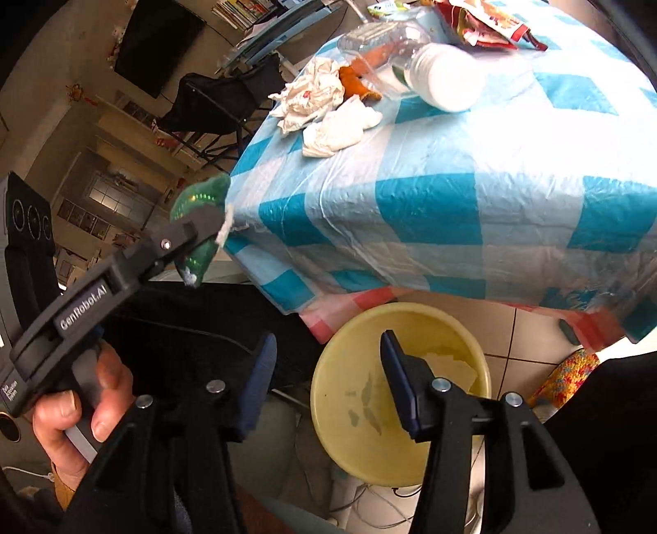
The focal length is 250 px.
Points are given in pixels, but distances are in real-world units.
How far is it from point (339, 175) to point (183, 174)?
157.75 inches

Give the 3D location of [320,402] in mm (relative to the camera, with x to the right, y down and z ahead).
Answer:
(-11, 164, 300)

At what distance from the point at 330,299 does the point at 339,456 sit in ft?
0.714

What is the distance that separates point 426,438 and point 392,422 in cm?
39.3

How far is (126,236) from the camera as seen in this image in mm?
3580

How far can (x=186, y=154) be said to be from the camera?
213.1 cm

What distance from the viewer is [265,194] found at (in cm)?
20.9

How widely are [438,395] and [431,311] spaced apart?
20.4 cm

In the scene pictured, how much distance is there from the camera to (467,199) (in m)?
0.105

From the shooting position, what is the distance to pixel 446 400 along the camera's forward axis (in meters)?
0.066

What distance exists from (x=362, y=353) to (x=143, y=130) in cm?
387.8

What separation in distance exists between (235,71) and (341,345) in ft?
5.953

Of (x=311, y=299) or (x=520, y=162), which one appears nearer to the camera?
(x=520, y=162)

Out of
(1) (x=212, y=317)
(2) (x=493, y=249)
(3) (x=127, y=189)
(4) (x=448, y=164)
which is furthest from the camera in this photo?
(3) (x=127, y=189)

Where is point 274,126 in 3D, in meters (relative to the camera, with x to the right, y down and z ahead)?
(-0.071, -0.197, 0.286)

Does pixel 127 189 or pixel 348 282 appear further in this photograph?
pixel 127 189

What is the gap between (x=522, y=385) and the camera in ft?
1.085

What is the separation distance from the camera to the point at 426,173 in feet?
0.385

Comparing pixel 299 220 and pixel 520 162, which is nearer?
pixel 520 162

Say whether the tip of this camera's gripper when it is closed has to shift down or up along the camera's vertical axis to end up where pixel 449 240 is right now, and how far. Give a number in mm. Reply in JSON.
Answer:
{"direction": "up", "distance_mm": 58}

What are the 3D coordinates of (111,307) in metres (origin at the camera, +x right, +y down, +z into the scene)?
(-0.081, 0.012, 0.068)

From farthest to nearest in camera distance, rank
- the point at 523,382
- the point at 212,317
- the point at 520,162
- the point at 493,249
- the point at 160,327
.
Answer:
1. the point at 523,382
2. the point at 212,317
3. the point at 160,327
4. the point at 493,249
5. the point at 520,162

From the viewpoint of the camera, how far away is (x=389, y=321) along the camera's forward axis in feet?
1.054

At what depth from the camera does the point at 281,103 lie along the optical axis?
0.250 meters

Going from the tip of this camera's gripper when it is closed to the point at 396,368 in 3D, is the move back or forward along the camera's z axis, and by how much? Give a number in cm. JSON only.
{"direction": "back", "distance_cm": 4.0}

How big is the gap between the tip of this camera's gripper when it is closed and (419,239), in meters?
0.086

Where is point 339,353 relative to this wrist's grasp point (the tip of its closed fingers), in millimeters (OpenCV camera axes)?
(13, 69, 202)
